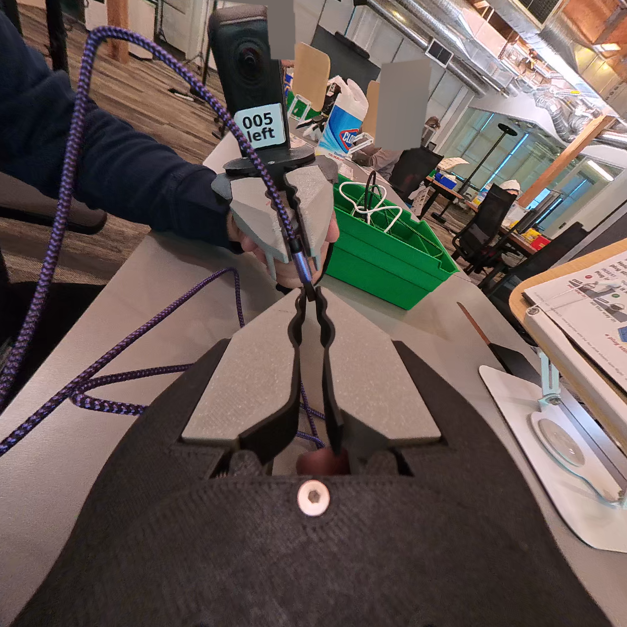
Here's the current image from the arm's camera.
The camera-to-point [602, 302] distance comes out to thirty-two centimetres.
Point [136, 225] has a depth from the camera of one hundred forty-nine centimetres.
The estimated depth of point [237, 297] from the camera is twenty-eight centimetres.
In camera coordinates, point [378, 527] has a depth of five centimetres.
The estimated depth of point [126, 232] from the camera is one hundred forty-one centimetres.
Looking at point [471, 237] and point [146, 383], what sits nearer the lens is point [146, 383].
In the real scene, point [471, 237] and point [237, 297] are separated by three hundred fifteen centimetres, point to point.
